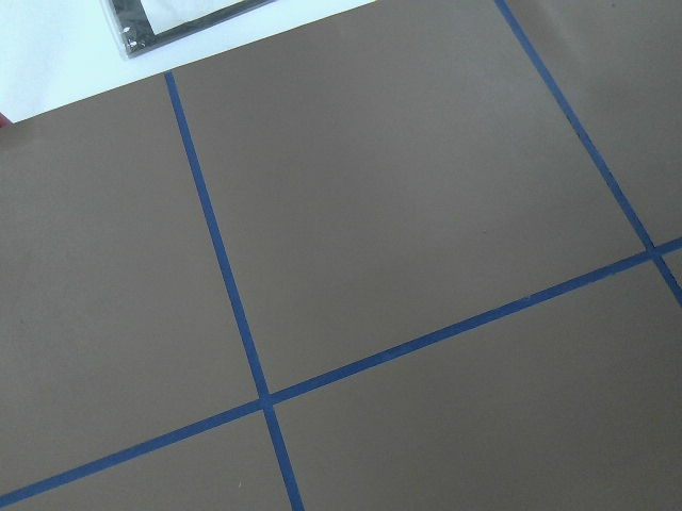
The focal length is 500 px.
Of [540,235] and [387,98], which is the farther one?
[387,98]

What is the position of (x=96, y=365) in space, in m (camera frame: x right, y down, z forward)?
(-0.240, 0.105, 0.484)

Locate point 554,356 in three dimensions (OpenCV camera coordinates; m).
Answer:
(0.198, 0.091, 0.460)

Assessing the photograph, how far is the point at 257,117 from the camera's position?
0.56 meters

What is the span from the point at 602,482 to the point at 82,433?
1.544ft

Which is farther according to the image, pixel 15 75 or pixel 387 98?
pixel 15 75

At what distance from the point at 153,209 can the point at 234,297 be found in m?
0.14

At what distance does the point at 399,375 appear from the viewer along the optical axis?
1.523 ft

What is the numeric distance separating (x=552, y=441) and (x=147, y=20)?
29.20 inches

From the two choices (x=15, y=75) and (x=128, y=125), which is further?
(x=15, y=75)

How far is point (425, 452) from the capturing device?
442 mm

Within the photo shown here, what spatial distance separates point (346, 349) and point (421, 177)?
0.20 metres

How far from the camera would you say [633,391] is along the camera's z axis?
447 mm

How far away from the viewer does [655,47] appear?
1.841 feet

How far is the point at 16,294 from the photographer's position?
0.51 metres

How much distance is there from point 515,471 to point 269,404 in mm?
227

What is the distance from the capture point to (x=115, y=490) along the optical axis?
447mm

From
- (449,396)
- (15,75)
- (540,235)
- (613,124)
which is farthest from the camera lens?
(15,75)

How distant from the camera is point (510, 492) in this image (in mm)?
427

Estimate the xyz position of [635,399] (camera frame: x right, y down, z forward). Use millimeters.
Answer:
(264, 127, 444)

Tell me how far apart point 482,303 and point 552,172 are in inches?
6.42

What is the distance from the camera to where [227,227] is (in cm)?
52.3

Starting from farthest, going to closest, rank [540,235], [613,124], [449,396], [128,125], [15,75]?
[15,75], [128,125], [613,124], [540,235], [449,396]
